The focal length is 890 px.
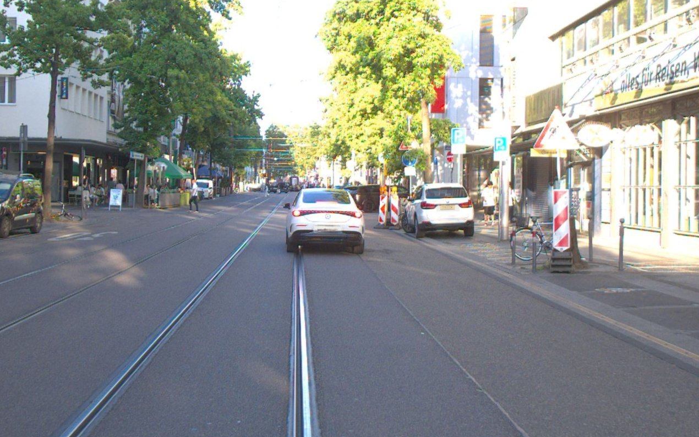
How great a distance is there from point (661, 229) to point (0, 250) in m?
16.7

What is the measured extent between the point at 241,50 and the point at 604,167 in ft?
162

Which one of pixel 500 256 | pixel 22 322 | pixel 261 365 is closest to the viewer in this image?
pixel 261 365

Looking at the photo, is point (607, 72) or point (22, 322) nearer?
point (22, 322)

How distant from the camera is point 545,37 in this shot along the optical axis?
32.4 metres

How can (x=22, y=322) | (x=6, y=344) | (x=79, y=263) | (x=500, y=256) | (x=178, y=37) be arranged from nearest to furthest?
(x=6, y=344) → (x=22, y=322) → (x=79, y=263) → (x=500, y=256) → (x=178, y=37)

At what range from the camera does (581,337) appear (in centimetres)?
974

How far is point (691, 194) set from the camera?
2182 centimetres

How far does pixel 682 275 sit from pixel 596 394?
9.85 m

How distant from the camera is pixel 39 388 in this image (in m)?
6.60

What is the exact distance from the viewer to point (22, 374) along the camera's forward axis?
278 inches

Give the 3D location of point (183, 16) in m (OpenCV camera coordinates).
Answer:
(-9.80, -11.35, 51.64)

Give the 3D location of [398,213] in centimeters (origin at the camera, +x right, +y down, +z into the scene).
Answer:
(193, -21, 3522)

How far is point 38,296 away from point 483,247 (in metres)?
14.1

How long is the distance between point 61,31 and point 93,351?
2665 cm

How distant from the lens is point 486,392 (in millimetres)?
6729

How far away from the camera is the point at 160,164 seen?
215 ft

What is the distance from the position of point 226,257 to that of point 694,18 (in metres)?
10.5

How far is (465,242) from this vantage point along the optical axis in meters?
26.3

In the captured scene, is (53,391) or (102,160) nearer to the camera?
(53,391)

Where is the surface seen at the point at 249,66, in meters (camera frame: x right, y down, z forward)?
(-8.14, -11.74, 71.37)

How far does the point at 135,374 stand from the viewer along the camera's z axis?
7.30 m

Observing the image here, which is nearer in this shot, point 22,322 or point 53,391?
point 53,391
